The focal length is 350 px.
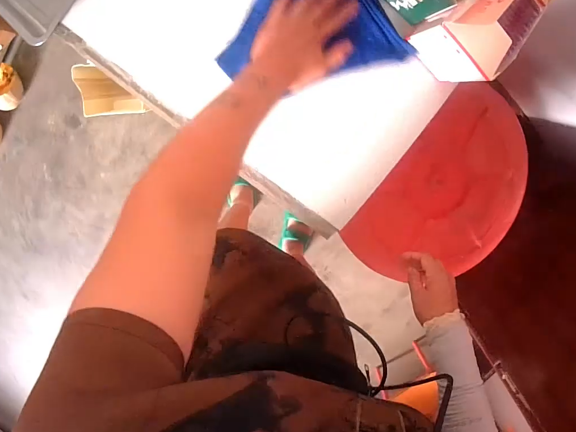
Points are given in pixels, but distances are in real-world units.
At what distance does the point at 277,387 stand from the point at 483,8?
407 millimetres

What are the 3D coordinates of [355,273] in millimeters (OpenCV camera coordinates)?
(264, 229, 1352)

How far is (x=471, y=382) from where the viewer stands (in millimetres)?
400

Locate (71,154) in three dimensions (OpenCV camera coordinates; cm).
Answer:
(-83.4, -22.4, 114.7)

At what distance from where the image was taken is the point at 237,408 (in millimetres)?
205

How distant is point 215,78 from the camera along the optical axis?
0.468 meters

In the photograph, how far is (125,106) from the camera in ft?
3.574

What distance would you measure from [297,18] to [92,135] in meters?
1.028

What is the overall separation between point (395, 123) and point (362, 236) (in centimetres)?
34.1

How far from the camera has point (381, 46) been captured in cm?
44.5

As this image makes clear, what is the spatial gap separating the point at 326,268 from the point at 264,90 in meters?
1.040

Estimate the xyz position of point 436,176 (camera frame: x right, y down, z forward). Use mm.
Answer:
(339, -86, 743)

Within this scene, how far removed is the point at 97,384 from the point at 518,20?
546mm

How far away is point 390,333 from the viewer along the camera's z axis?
4.595 feet

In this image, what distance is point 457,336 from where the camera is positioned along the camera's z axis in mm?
425

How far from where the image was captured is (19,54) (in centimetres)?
95.9

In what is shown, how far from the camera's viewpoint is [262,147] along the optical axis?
1.613ft
